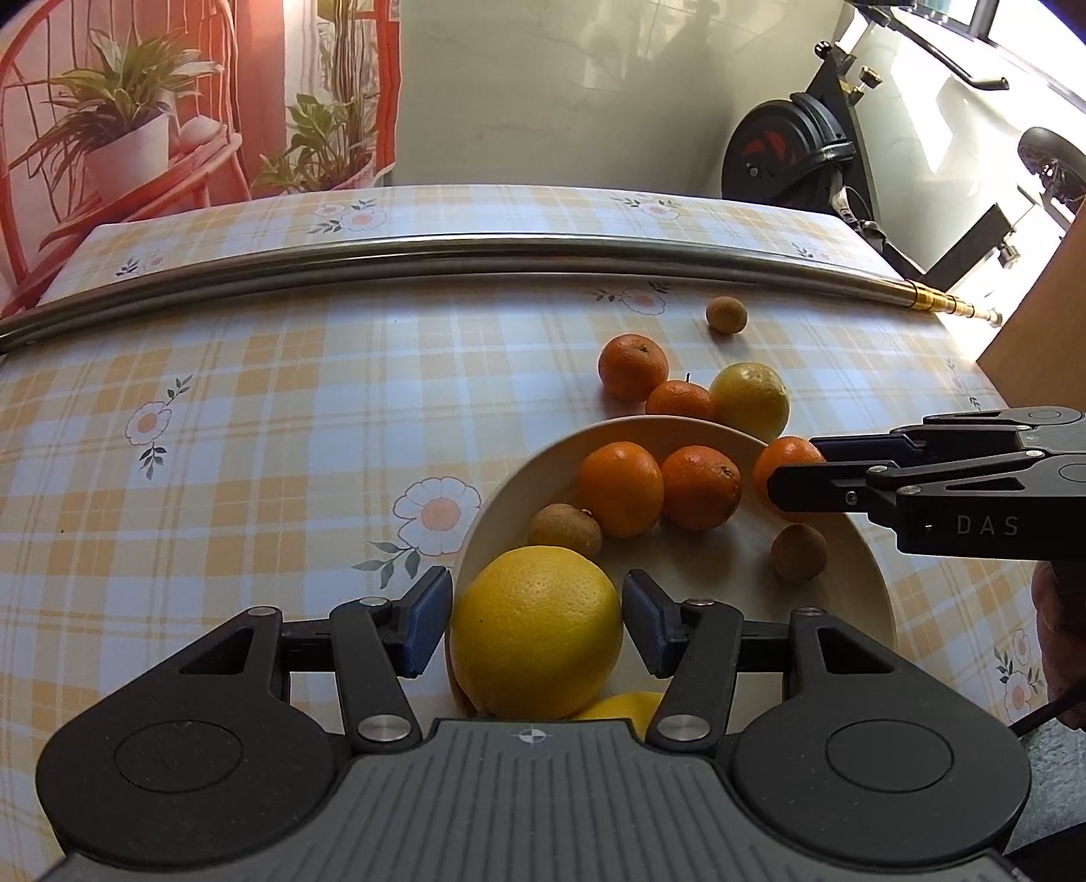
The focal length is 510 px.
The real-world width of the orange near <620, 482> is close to 4 centimeters.
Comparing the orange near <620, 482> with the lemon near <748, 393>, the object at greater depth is the lemon.
